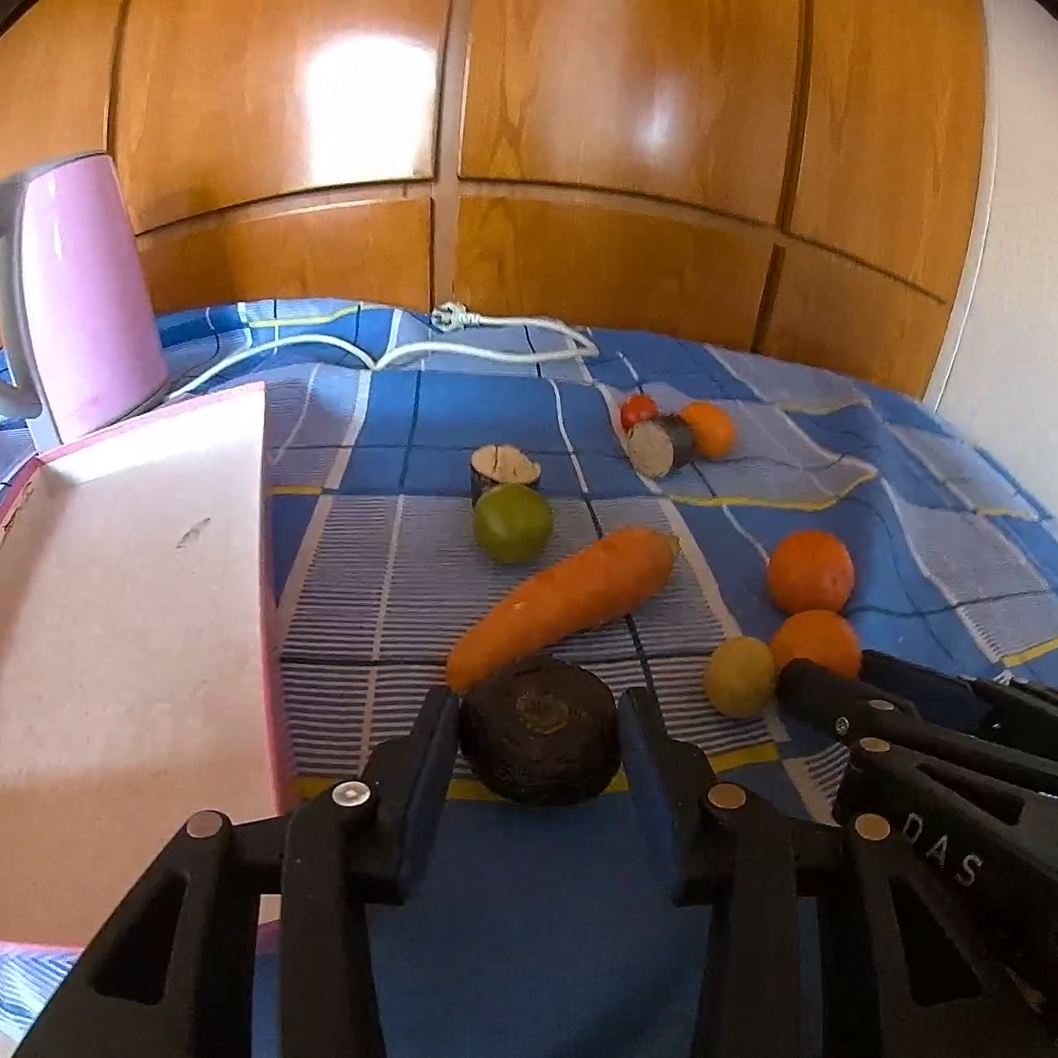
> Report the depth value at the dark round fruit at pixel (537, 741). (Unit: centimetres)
In camera coordinates, the dark round fruit at pixel (537, 741) has a depth of 11.8cm.
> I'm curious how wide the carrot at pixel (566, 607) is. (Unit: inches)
For the carrot at pixel (566, 607), the width is 1.0in.
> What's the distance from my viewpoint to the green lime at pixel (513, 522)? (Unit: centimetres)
From the lens, the green lime at pixel (513, 522) is about 19.5cm away.
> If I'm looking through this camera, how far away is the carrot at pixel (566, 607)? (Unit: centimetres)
The estimated depth of the carrot at pixel (566, 607) from the camera is 16.6cm.
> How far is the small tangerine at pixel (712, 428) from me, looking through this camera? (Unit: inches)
The small tangerine at pixel (712, 428) lies at roughly 11.5in from the camera.
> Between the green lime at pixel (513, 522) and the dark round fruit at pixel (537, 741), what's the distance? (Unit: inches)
The vector from the green lime at pixel (513, 522) to the dark round fruit at pixel (537, 741) has a length of 3.9in.
